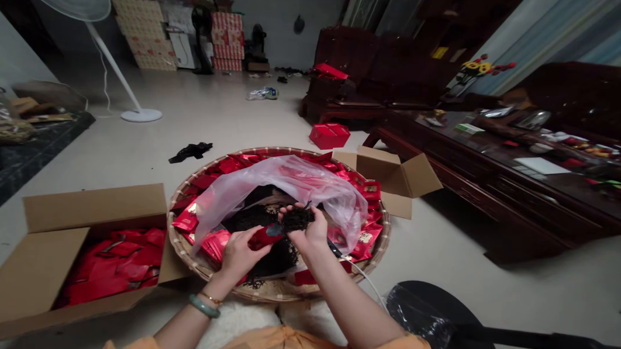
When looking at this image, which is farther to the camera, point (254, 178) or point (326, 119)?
point (326, 119)

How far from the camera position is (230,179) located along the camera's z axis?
17.34 inches

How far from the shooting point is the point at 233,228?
50.6cm

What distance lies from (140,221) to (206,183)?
455 mm

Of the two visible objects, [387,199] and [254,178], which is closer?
[254,178]

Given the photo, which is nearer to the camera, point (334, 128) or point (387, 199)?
point (387, 199)

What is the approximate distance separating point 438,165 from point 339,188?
1.142 metres

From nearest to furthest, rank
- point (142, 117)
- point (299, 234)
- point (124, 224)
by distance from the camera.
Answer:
point (299, 234)
point (124, 224)
point (142, 117)

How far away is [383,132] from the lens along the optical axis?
5.436 ft

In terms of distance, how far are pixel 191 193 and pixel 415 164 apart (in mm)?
1182

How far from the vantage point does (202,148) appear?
1.301 metres

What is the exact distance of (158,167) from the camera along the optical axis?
1166mm

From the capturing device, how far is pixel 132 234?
57.5cm

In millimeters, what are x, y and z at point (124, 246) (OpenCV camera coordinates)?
(-683, 352, 578)

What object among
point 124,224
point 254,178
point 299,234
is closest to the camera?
point 299,234

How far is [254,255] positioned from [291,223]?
120mm

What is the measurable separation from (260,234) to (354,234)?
0.842 feet

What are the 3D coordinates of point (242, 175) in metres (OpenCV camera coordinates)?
(-0.169, 0.004, 0.431)

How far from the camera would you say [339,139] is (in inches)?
69.64

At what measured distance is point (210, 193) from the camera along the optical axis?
44.5cm

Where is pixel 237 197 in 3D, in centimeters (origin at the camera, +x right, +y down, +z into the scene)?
(-17.6, 7.4, 42.2)

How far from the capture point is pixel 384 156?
1.321 metres

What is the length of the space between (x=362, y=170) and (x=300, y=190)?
4.510 ft
